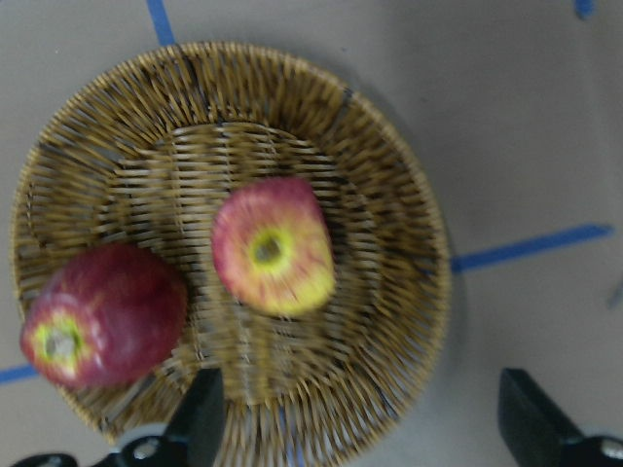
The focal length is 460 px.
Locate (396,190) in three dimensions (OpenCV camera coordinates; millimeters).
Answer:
(44, -24, 260)

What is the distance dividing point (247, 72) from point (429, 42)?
0.357 ft

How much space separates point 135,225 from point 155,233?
13 mm

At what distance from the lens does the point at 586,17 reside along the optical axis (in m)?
0.259

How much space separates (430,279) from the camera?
26.6cm

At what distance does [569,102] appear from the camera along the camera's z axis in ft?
0.880

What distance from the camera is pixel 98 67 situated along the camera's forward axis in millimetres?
288

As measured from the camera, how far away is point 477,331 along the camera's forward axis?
300mm

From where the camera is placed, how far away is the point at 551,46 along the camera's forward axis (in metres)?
0.263

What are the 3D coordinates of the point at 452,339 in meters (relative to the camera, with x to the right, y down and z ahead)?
(0.088, 0.071, 0.303)

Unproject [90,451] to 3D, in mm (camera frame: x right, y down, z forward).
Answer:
(-173, 165, 340)

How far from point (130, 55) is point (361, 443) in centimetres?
28.2

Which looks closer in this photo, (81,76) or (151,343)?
(151,343)

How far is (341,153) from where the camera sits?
0.888 feet

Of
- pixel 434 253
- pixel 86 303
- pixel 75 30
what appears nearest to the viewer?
pixel 86 303

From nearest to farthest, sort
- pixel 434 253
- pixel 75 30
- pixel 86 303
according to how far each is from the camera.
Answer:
pixel 86 303
pixel 434 253
pixel 75 30

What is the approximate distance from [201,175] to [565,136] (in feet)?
0.732

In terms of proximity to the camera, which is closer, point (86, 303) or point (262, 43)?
point (86, 303)

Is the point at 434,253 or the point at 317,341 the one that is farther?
the point at 317,341

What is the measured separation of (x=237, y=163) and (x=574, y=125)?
0.206 m

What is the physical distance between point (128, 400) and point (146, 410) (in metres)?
0.013

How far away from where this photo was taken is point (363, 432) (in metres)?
0.281

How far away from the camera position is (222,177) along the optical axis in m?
0.287
